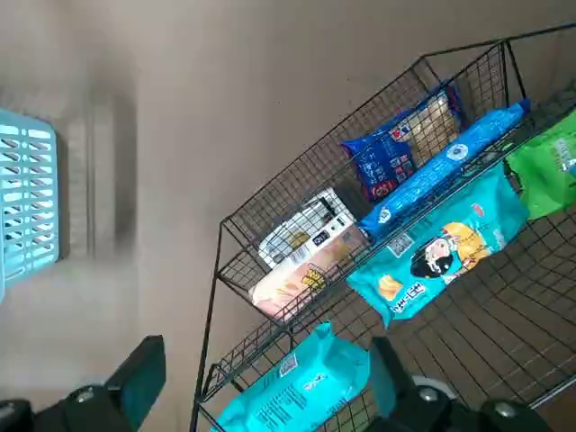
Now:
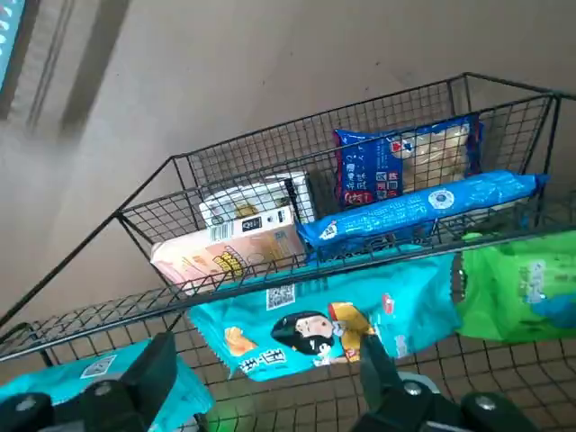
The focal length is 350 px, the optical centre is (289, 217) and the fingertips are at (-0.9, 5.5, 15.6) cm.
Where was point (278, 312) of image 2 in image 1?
[406, 254]
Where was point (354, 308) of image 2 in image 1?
[458, 223]
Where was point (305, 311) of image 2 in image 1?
[427, 241]
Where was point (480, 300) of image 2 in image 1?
[533, 187]
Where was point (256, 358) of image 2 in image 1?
[404, 297]
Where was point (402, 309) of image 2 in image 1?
[489, 209]
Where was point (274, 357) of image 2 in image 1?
[416, 291]
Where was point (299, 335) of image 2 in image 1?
[427, 263]
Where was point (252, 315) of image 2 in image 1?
[390, 264]
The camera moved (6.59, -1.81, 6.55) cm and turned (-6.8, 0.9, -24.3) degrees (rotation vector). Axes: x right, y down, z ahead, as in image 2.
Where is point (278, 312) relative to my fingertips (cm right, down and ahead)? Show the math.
Same point in image 1: (406, 254)
Lens distortion: small
Without the rotation = (406, 254) rotated by (6.8, -0.9, 24.3) degrees = (382, 256)
Parallax in x = 382 - 278 = 104 px
Pixels from centre = 382 - 289 = 93 px
Depth = (focal length * move right - pixels from centre * move ahead) / parallax = (350 * 6.59 - 93 * 6.55) / 104 = (2306.5 - 609.15) / 104 = 1697.35 / 104 = 16.3 cm
Right of the camera = (x - centre x) * depth / focal length = (278 - 289) * 16.3 / 350 = -0.5 cm
Down from the camera = (y - centre y) * depth / focal length = (312 - 217) * 16.3 / 350 = 4.4 cm
From the fingertips = (right, down, depth) - fingertips = (-0.5, 4.4, 16.3) - (-0.9, 5.5, 15.6) = (0.4, -1.1, 0.7) cm
If I closed now, would that point be between the fingertips? maybe
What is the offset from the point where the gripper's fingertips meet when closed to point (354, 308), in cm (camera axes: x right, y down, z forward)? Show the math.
Same point in image 1: (458, 223)
Lens distortion: small
Without the rotation = (458, 223) rotated by (6.8, -0.9, 24.3) degrees = (442, 250)
Parallax in x = 442 - 354 = 88 px
Pixels from centre = 442 - 289 = 153 px
Depth = (focal length * move right - pixels from centre * move ahead) / parallax = (350 * 6.59 - 153 * 6.55) / 88 = (2306.5 - 1002.15) / 88 = 1304.35 / 88 = 14.8 cm
Right of the camera = (x - centre x) * depth / focal length = (354 - 289) * 14.8 / 350 = 2.7 cm
Down from the camera = (y - centre y) * depth / focal length = (308 - 217) * 14.8 / 350 = 3.8 cm
From the fingertips = (right, down, depth) - fingertips = (2.7, 3.8, 14.8) - (-0.9, 5.5, 15.6) = (3.6, -1.7, -0.8) cm
If I closed now, would that point be between the fingertips? maybe
